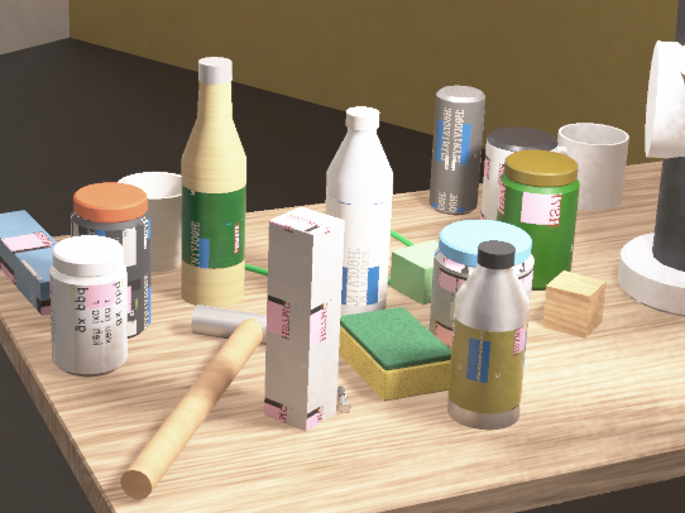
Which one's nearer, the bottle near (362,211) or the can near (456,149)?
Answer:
bottle
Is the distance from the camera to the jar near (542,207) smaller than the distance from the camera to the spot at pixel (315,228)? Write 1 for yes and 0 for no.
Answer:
0
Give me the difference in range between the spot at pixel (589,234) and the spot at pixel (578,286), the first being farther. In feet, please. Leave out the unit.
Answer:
0.8
